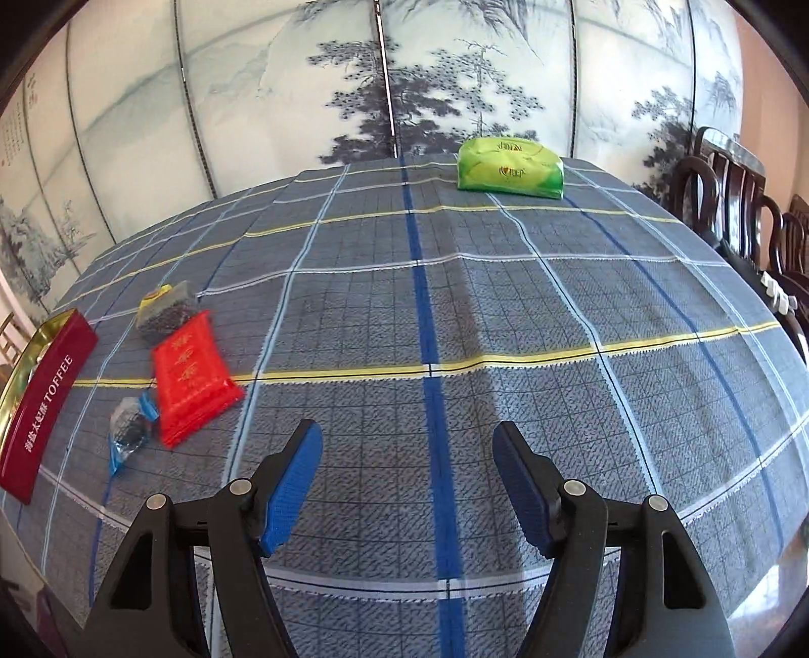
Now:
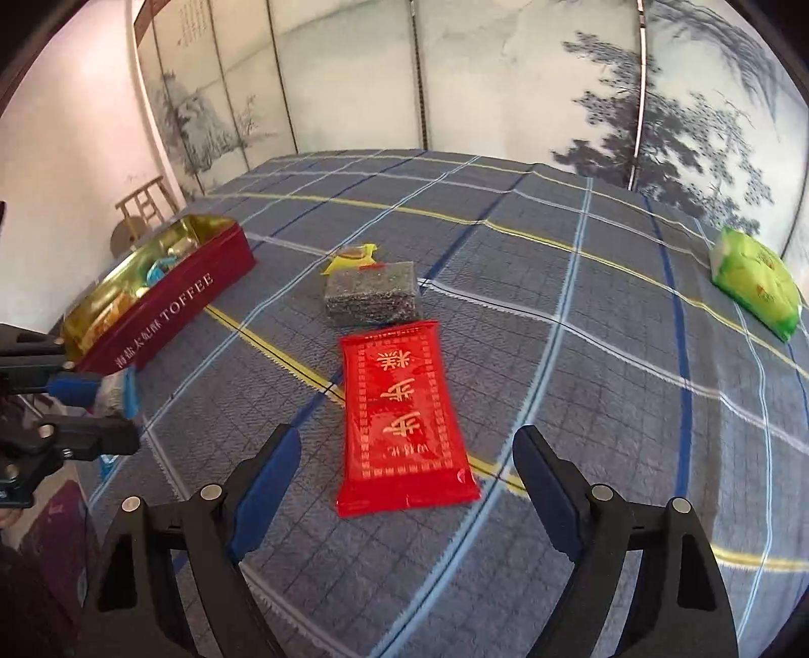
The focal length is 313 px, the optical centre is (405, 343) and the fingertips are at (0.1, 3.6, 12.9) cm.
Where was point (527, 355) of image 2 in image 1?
[271, 302]
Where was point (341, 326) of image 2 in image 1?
[153, 343]
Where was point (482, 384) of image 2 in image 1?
[242, 332]
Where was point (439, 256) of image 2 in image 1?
[213, 272]
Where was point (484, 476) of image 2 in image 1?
[246, 382]
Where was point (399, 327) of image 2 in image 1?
[184, 324]
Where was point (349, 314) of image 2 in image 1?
[154, 332]
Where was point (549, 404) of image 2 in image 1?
[286, 322]
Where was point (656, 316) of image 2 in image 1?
[388, 233]
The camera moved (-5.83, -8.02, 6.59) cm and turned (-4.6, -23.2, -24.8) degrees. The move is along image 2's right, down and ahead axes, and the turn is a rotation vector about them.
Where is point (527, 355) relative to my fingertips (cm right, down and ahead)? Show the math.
In image 1: (271, 302)
Lens distortion: too large to triangulate
Depth ≈ 18.0 cm
Right of the camera ≈ 7.4 cm
Down from the camera ≈ 0.7 cm
From the fingertips = (right, down, depth) - fingertips = (7.4, 0.7, 18.0) - (0.1, 3.6, 12.9) = (7.3, -2.9, 5.1) cm
Between the fingers? no
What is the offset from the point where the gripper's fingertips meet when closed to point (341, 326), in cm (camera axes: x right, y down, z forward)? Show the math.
In image 1: (153, 343)
Lens distortion: too large to triangulate
Depth ≈ 21.1 cm
Right of the camera = (x - centre x) * depth / focal length = (341 - 405) * 21.1 / 313 = -4.3 cm
Down from the camera = (y - centre y) * depth / focal length = (326 - 343) * 21.1 / 313 = -1.1 cm
From the fingertips = (right, down, depth) - fingertips = (-4.3, -1.1, 21.1) - (0.1, 3.6, 12.9) = (-4.4, -4.7, 8.2) cm
Between the fingers? no
